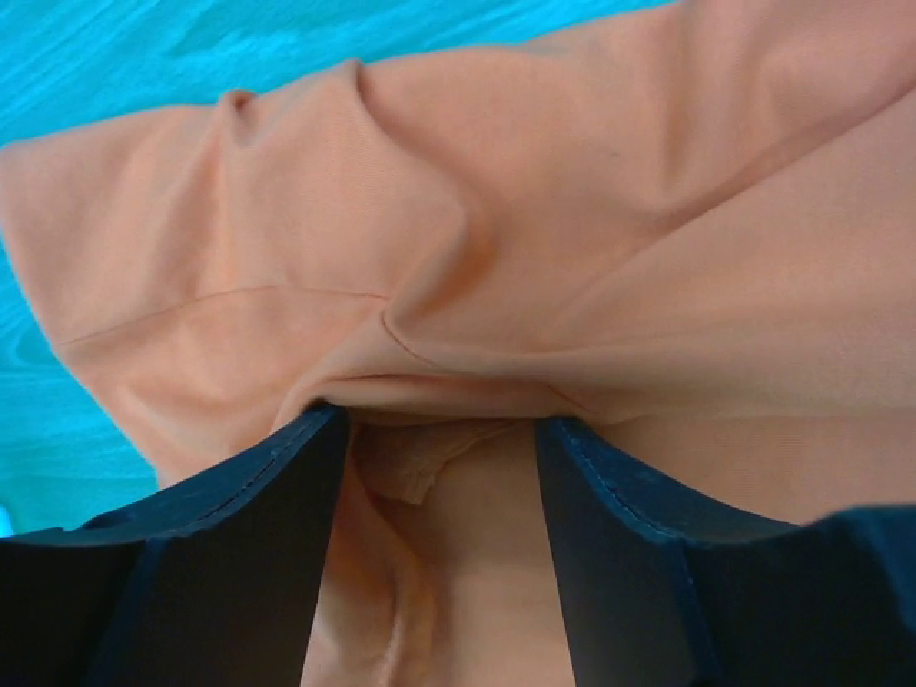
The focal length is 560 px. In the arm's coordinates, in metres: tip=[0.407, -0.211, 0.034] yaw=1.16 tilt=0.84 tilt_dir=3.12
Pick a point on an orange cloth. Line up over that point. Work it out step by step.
Orange cloth: at (637, 222)
Spot straight below the gripper: (440, 412)
Gap right in the picture ≈ 0.050 m
Gap up in the picture ≈ 0.047 m
Picture right, in the arm's axes = (cos(yaw), sin(yaw)) = (cos(1.16), sin(1.16)) = (0.399, 0.917)
Picture up, in the arm's axes = (-sin(yaw), cos(yaw)) = (-0.917, 0.399)
Move = gap right × picture right + gap up × picture up = 0.050 × (0.399, 0.917) + 0.047 × (-0.917, 0.399) = (-0.023, 0.065) m
New position = tip + move = (0.407, -0.211) + (-0.023, 0.065) = (0.384, -0.146) m
Length of the move = √((-0.023)² + 0.065²) = 0.069 m
Lined up before the move (within 0.02 m)? 0.069 ≥ 0.02, so no
